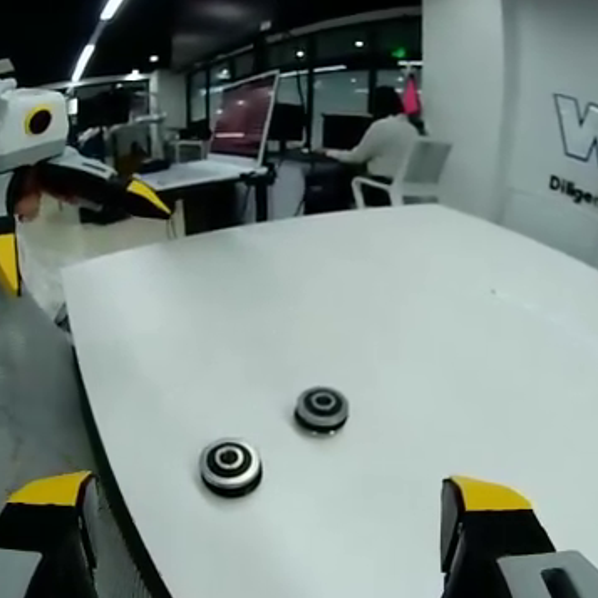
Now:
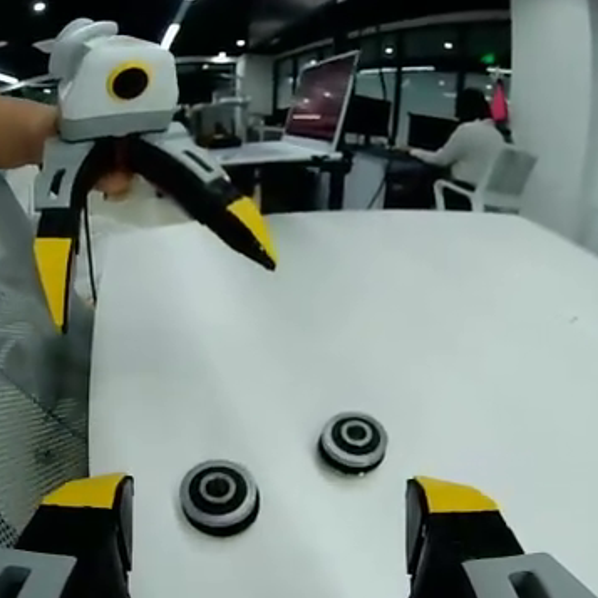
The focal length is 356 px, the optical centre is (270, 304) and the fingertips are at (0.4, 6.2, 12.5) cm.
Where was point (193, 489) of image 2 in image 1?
[210, 460]
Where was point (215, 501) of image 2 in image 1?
[228, 468]
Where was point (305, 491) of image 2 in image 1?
[290, 450]
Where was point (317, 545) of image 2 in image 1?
[311, 489]
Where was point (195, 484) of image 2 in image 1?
[211, 456]
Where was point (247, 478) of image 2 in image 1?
[249, 448]
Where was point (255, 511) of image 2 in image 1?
[260, 473]
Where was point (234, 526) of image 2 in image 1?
[245, 487]
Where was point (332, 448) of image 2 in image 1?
[306, 414]
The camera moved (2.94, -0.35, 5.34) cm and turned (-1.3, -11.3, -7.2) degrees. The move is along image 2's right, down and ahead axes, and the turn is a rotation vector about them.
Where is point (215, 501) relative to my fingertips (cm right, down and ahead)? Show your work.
Same point in image 1: (228, 468)
Lens distortion: large, but it has little effect on this depth
With the camera's turn undone = (228, 468) rotated by (1.3, 11.3, 7.2) degrees = (279, 455)
Parallax in x = 279 - 215 = 64 px
Pixels from centre = 279 - 270 = 9 px
Depth = (focal length * move right - pixels from centre * move ahead) / parallax = (356 * 2.94 - 9 * 5.34) / 64 = (1046.64 - 48.06) / 64 = 998.58 / 64 = 15.6 cm
Right of the camera ~ -2.8 cm
Down from the camera ~ 9.8 cm
Offset = (right, down, depth) - fingertips = (-2.8, 9.8, 15.6) - (0.4, 6.2, 12.5) = (-3.2, 3.6, 3.1) cm
Would closing now pinch that exact spot? no
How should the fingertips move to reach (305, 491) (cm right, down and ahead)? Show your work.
Same point in image 1: (290, 450)
Lens distortion: too large to triangulate
Depth by eye ~ 19.0 cm
Right of the camera ~ 2.1 cm
Down from the camera ~ 11.1 cm
Offset = (right, down, depth) - fingertips = (2.1, 11.1, 19.0) - (0.4, 6.2, 12.5) = (1.7, 4.9, 6.5) cm
Would closing now pinch that exact spot? no
